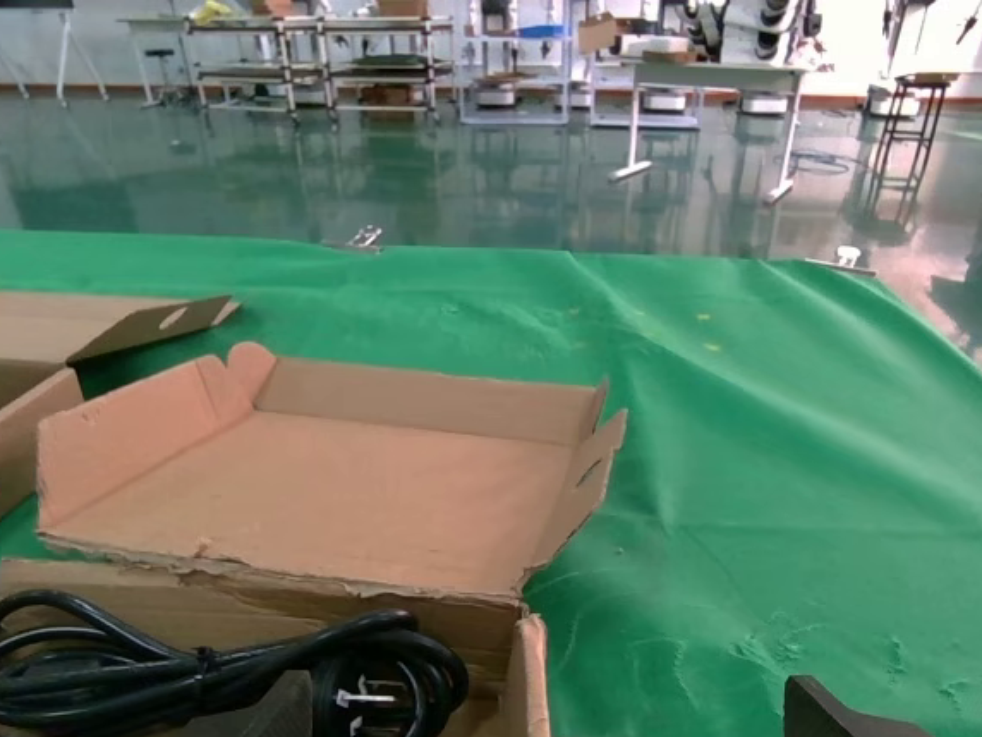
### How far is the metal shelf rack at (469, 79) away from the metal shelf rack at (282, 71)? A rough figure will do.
About 1357 millimeters apart.

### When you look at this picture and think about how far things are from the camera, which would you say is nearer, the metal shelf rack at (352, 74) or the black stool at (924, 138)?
The black stool is nearer.

